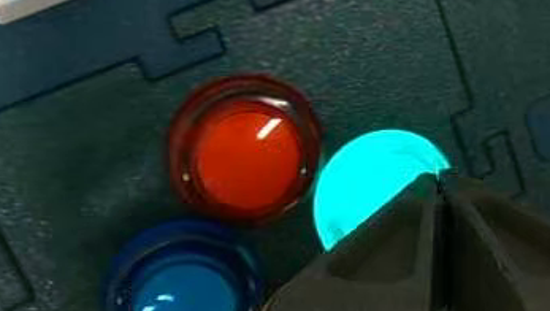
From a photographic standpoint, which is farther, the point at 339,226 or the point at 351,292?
the point at 339,226

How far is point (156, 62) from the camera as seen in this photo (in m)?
0.140

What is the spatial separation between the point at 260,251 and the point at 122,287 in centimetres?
2.8

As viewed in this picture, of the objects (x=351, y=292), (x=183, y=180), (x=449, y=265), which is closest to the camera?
(x=351, y=292)

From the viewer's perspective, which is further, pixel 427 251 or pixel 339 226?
pixel 339 226

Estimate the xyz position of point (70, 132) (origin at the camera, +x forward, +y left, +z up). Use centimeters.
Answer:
(14.2, 3.9, 0.5)

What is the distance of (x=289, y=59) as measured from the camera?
0.469 feet

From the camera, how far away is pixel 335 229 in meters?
0.151

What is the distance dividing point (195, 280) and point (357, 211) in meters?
0.035

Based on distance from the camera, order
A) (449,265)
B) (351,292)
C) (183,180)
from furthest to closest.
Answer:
(183,180) > (449,265) > (351,292)

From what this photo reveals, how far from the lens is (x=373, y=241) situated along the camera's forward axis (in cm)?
10.1

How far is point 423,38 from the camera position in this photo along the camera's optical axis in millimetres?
145

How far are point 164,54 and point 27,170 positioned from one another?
0.112 feet

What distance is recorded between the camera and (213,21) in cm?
13.9

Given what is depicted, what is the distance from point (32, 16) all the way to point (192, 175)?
42 millimetres

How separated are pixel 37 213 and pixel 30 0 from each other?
0.144 feet

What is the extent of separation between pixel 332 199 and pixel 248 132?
0.083 feet

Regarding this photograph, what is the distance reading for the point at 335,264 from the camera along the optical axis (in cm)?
9.5

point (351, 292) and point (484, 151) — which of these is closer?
point (351, 292)

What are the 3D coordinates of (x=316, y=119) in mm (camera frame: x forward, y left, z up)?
(145, -9, 8)

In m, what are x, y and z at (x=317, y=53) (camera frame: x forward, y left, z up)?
(0.143, -0.009, 0.021)

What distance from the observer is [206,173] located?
140mm

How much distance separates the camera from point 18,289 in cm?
15.0
